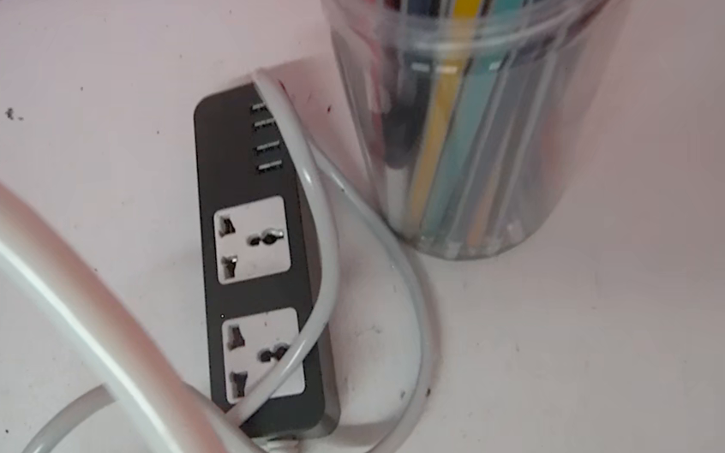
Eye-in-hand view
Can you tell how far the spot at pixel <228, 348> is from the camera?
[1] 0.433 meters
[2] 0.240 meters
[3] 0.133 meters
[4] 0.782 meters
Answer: [2]
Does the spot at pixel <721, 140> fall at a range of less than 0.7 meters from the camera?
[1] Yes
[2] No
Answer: [1]
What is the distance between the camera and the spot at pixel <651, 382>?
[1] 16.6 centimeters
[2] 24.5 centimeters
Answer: [2]
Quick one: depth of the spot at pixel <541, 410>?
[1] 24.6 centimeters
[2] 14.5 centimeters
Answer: [1]
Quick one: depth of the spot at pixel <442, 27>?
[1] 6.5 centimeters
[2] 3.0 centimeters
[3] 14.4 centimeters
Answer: [3]
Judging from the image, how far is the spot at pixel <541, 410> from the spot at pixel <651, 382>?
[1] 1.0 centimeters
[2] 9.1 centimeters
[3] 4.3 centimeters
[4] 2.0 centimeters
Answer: [3]
